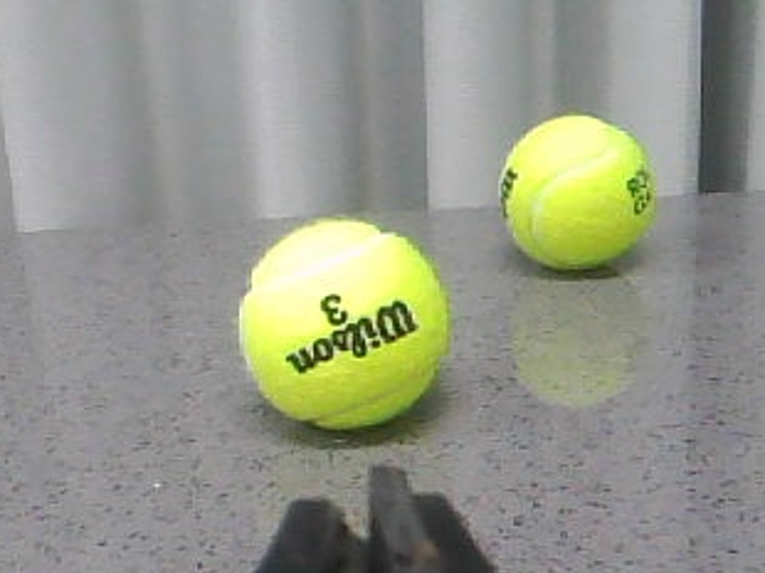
Edge to edge, the Wilson tennis ball located at (x=576, y=193) spans 6.4 cm.
